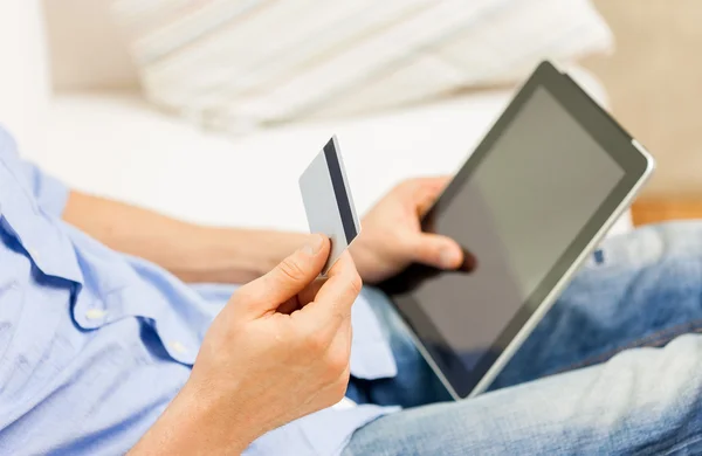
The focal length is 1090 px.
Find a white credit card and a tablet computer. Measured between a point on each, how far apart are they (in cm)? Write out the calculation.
White credit card: at (329, 200), depth: about 74.5 cm
Tablet computer: at (517, 228), depth: about 93.1 cm
Difference across the image: about 15.9 cm
Depth difference = 93.1 - 74.5 = 18.6 cm
Straight-line distance = sqrt(difference across the image^2 + depth difference^2) = sqrt(15.9^2 + 18.6^2) = 24.5 cm
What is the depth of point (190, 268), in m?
0.98
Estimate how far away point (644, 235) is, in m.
0.96
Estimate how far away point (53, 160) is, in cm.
116.8
